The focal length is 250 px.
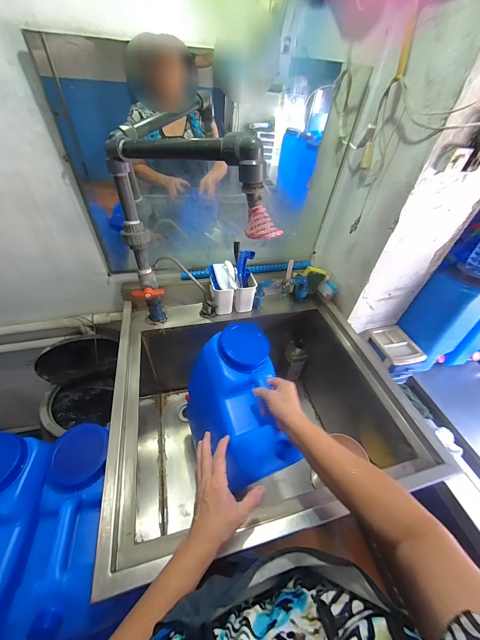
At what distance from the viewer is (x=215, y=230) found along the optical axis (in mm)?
945

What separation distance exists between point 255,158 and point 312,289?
0.62 m

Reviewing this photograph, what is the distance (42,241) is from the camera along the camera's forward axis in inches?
29.27

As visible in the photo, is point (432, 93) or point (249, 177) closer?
point (249, 177)

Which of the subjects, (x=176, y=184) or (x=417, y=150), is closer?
(x=417, y=150)

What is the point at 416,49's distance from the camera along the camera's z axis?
0.53 metres

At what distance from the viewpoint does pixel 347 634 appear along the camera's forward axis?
0.21 metres

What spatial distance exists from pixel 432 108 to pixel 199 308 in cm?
76.3

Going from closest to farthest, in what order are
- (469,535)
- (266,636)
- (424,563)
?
(266,636) → (424,563) → (469,535)

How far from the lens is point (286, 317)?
0.99 meters

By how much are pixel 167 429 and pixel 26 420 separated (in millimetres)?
930

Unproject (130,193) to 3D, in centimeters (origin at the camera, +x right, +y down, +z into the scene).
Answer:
(-27.0, -31.3, 61.7)

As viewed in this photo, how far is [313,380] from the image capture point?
1.07 metres

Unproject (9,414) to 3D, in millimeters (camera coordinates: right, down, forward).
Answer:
(-1185, 481, 1297)

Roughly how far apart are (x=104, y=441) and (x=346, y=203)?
951 millimetres

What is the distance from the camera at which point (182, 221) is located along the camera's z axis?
78.6 centimetres

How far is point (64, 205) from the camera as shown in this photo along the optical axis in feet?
2.23

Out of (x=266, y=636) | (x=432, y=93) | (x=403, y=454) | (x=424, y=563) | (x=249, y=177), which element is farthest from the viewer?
(x=403, y=454)

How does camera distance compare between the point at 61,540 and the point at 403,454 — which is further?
the point at 403,454

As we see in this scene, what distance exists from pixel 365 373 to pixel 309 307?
338 mm

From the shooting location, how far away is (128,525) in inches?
17.88

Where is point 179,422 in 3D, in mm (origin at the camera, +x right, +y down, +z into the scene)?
(-246, 412, 1019)

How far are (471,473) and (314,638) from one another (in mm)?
906
